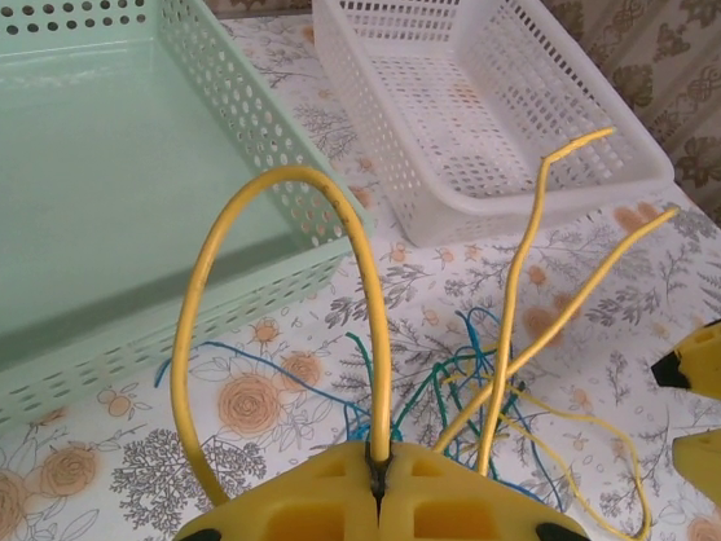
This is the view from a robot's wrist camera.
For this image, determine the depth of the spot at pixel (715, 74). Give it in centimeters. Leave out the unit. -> 61.3
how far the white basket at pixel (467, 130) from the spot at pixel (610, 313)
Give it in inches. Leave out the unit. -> 9.7
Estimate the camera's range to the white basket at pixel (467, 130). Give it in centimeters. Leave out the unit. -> 56.0
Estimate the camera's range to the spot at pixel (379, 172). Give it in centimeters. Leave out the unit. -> 45.9
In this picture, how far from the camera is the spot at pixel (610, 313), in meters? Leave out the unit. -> 0.473
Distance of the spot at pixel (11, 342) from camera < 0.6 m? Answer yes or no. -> Yes.
